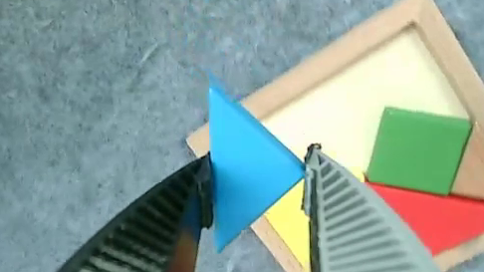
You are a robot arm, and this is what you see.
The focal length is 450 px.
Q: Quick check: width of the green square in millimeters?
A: about 37 millimetres
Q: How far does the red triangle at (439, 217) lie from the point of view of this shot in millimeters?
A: about 202 millimetres
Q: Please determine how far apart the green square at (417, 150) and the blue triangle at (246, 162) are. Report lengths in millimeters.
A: about 102 millimetres
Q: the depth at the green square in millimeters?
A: about 195 millimetres
